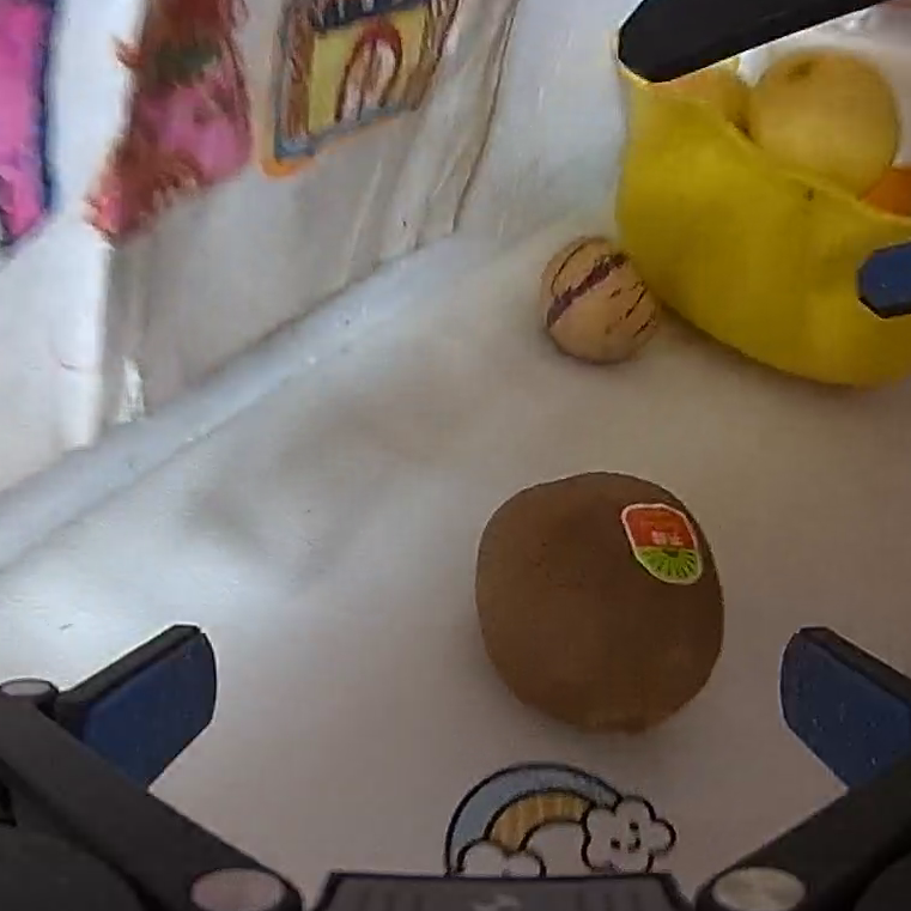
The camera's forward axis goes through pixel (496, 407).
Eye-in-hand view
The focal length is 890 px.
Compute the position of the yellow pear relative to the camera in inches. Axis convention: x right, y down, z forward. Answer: [4.4, -4.1, 10.9]
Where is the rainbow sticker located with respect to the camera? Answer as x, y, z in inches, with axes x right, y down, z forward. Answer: [0.5, 3.5, 7.1]
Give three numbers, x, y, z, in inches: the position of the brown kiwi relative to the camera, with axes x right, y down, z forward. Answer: [0.9, 1.5, 7.2]
